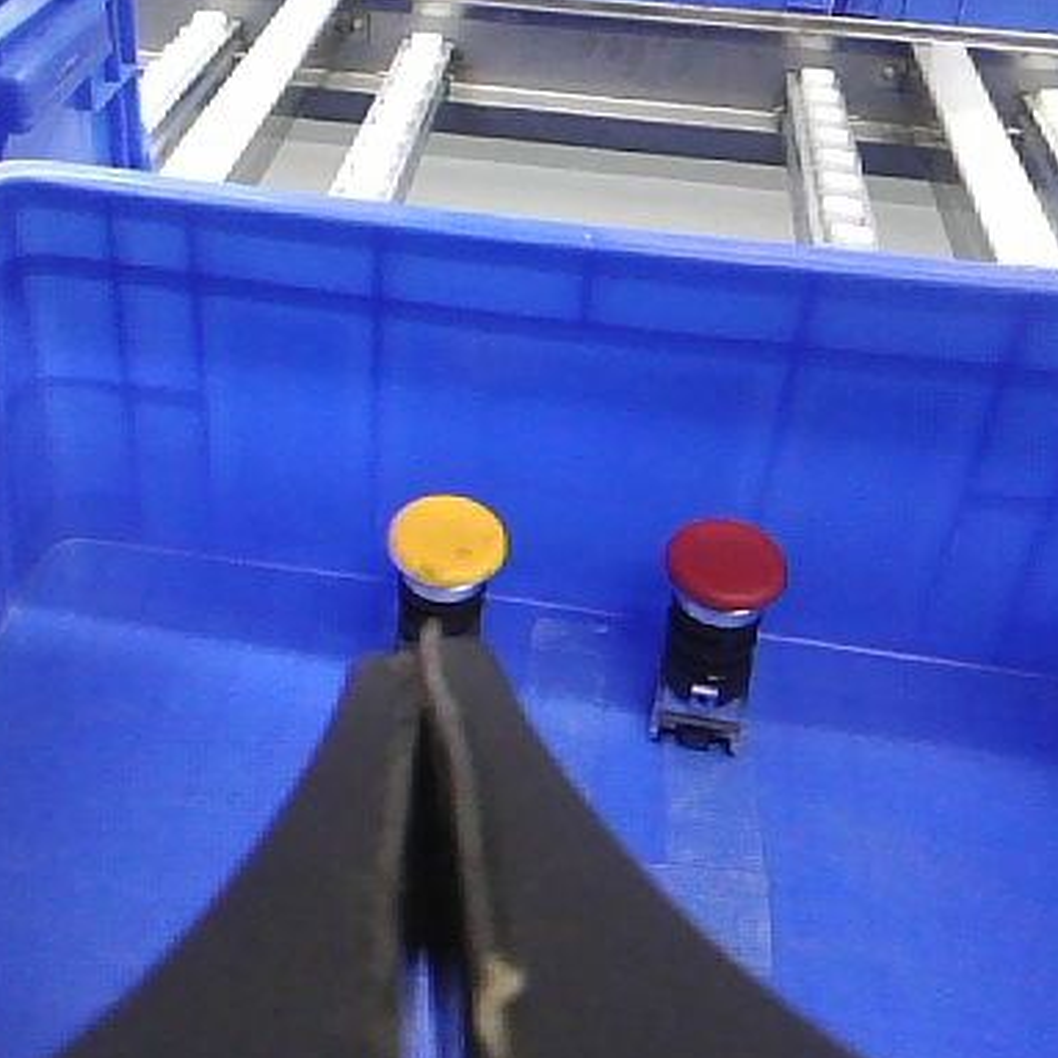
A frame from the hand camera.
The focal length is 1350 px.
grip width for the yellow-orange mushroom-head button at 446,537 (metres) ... 0.04
